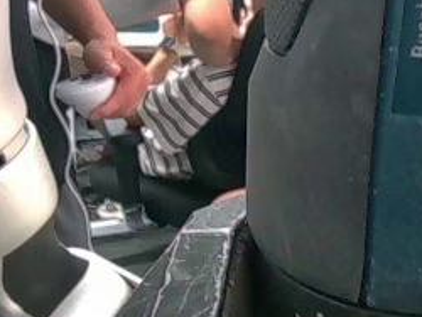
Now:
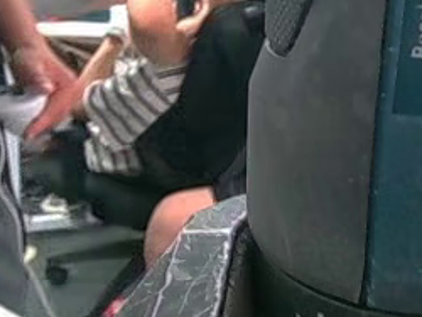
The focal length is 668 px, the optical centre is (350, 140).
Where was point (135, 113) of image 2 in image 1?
[187, 116]
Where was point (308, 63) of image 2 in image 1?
on the gripper
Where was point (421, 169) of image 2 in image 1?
moved
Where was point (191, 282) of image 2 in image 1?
on the gripper
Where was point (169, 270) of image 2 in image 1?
on the gripper
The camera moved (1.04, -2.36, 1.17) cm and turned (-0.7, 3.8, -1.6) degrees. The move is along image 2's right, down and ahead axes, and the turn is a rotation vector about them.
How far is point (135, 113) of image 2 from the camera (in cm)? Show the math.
In image 1: (187, 116)
Lens distortion: small
With the camera's turn undone = (187, 116) rotated by (0.7, -3.8, 1.6) degrees = (140, 102)
Parallax in y = 102 − 113 = -11 px
Pixels from centre = 102 − 140 = -38 px
Depth = (focal length × move down − pixels from centre × move ahead) ÷ parallax = (668 × (-2.36) − (-38) × 1.17) ÷ (-11) = (-1576.48 − (-44.46)) ÷ (-11) = -1532.02 ÷ (-11) = 139.3 cm
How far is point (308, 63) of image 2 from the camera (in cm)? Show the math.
In image 1: it moves with the camera, so can't triangulate
Depth ≈ 6.5 cm
